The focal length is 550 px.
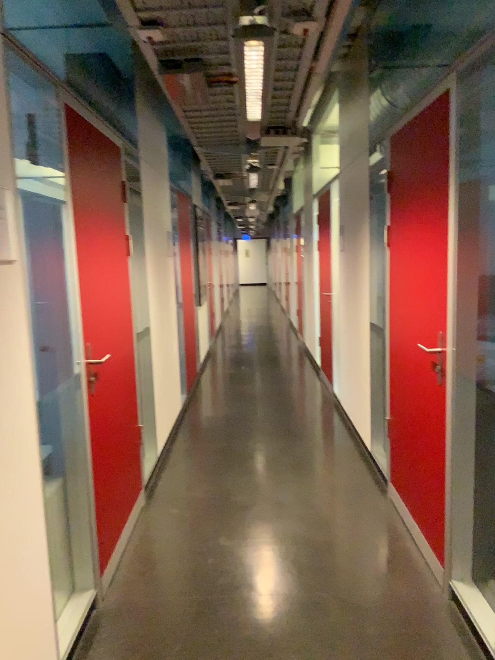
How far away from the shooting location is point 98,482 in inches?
96.2

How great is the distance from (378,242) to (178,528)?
200 centimetres

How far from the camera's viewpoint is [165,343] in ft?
14.6

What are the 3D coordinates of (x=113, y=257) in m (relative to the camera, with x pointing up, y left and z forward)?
(0.33, 0.68, 2.79)

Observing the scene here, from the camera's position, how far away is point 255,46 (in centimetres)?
218

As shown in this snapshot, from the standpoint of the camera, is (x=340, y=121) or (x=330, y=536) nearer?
(x=330, y=536)

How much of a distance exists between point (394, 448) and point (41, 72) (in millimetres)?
2496

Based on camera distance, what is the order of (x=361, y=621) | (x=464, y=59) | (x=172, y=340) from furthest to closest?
(x=172, y=340), (x=361, y=621), (x=464, y=59)

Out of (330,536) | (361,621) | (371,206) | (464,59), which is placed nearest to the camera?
(464,59)

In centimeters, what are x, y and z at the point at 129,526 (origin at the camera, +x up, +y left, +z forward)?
(-111, 64, 298)

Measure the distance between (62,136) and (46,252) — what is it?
460 mm

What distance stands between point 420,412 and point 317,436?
1.86 meters

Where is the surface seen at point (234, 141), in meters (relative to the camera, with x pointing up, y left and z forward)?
(1.41, 0.09, 4.26)

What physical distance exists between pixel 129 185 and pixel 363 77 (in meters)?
1.79

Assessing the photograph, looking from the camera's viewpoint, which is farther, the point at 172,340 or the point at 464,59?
the point at 172,340

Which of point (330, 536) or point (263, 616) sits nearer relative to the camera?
point (263, 616)

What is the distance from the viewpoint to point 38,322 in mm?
2156

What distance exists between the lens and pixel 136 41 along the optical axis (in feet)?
7.37

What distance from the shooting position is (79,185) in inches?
91.7

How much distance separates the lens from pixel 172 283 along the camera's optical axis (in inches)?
194

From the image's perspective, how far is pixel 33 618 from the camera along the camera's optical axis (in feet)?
5.52

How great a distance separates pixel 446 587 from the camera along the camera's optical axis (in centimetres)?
231

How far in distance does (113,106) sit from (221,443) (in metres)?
2.59
